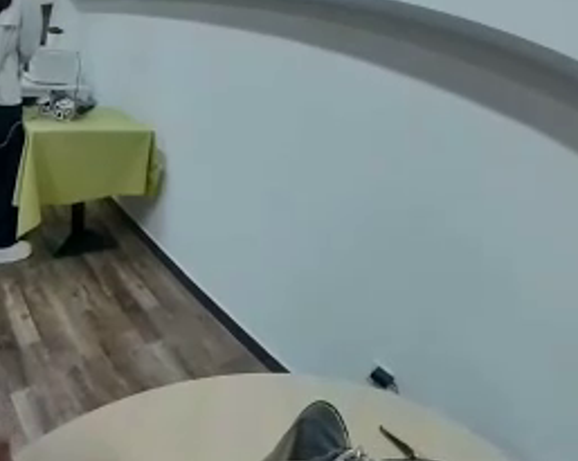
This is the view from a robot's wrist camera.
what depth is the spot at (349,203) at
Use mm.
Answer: about 1080 millimeters
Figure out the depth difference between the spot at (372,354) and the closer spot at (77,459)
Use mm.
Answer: about 764 millimeters
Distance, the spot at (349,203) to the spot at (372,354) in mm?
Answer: about 521 millimeters
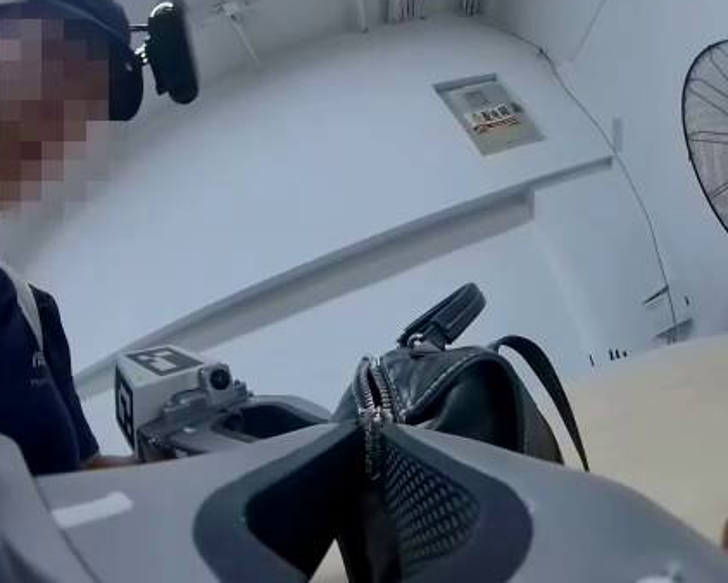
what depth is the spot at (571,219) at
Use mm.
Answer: about 1079 millimeters
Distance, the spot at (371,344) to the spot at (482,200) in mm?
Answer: about 835 millimeters
